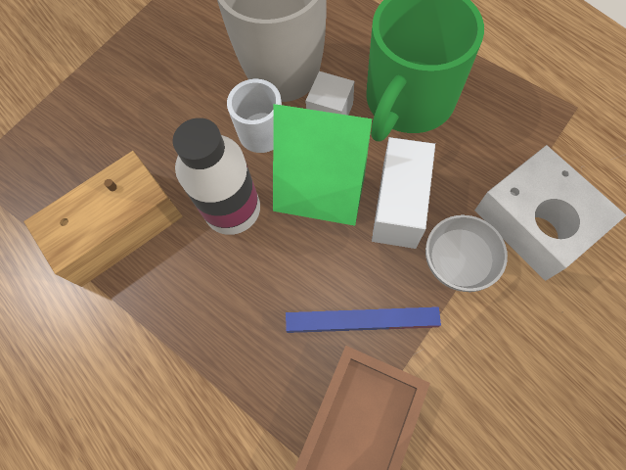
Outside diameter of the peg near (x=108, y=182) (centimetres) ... 0.6
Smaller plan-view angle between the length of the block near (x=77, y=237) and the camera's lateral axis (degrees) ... 38
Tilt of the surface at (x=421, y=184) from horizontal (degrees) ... 0
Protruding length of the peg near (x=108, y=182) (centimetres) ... 0.8
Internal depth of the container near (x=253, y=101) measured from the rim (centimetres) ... 4.1
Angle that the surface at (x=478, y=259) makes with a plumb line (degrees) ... 90
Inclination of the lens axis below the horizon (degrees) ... 69
